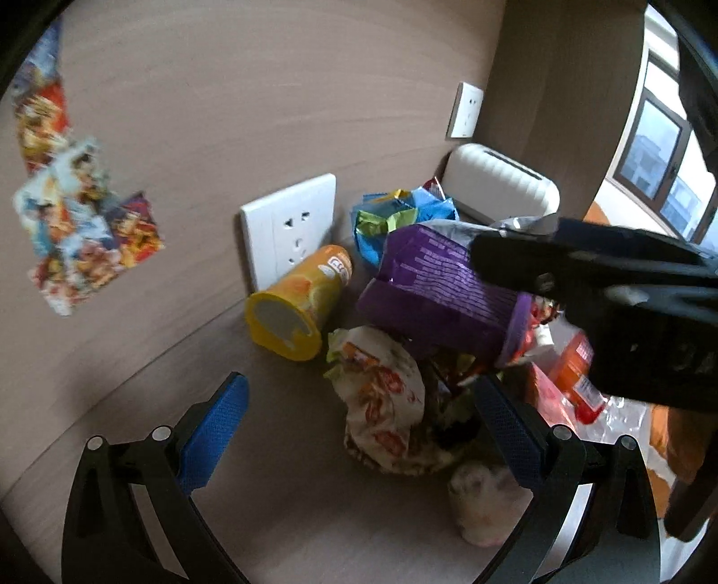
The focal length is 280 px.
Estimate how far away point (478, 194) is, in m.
0.342
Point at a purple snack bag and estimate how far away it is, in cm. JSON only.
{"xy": [425, 294], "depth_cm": 11.8}
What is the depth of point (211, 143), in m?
0.121
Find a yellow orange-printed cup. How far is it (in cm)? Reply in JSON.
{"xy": [287, 315], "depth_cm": 16.3}
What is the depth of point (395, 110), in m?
0.217
